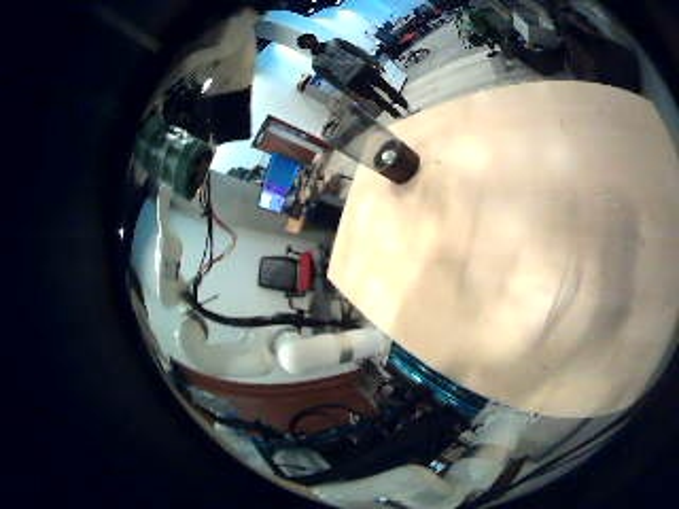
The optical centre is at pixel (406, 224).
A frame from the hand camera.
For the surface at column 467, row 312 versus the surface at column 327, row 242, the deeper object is the surface at column 327, row 242.
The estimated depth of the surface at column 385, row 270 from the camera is 45.1 cm.
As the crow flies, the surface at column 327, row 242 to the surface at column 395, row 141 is 235.8 cm.
